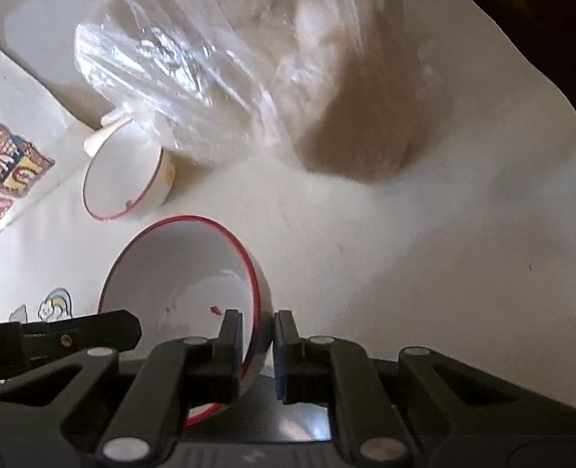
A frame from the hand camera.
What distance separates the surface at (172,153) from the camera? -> Roughly 31.6 centimetres from the viewpoint.
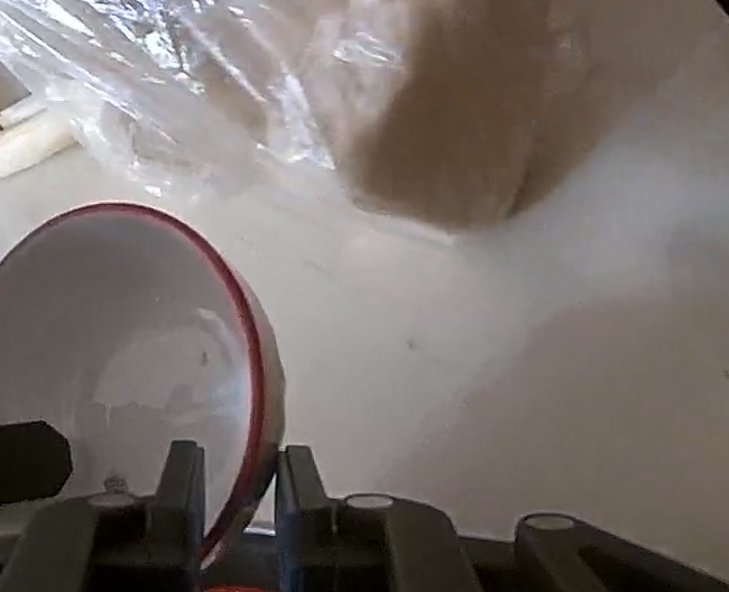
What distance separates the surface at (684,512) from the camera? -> Roughly 22.5 centimetres from the viewpoint.
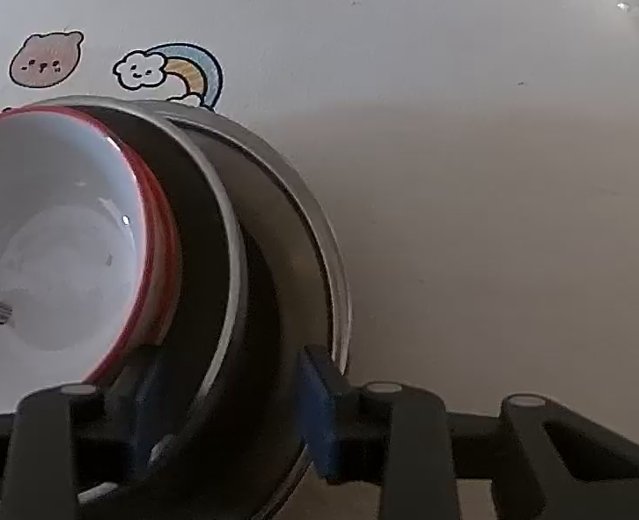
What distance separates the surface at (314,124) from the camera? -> Roughly 24.8 centimetres from the viewpoint.
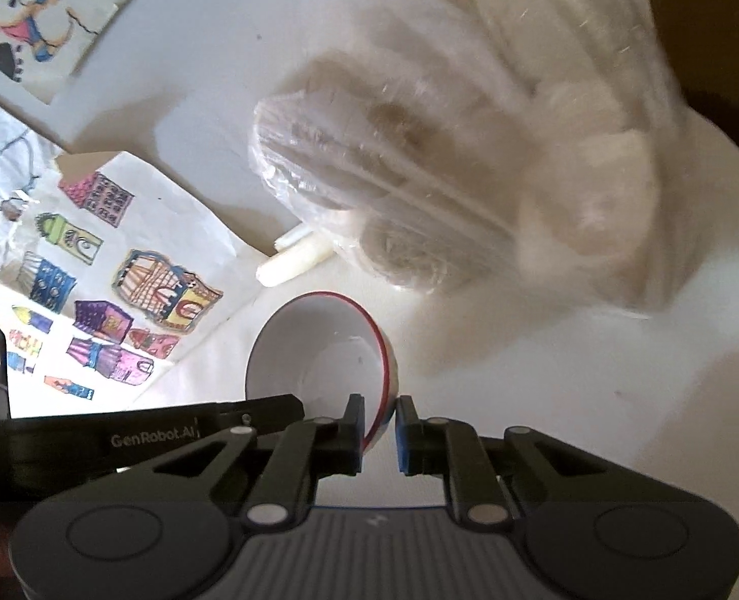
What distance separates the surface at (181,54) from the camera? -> Roughly 17.2 centimetres from the viewpoint.
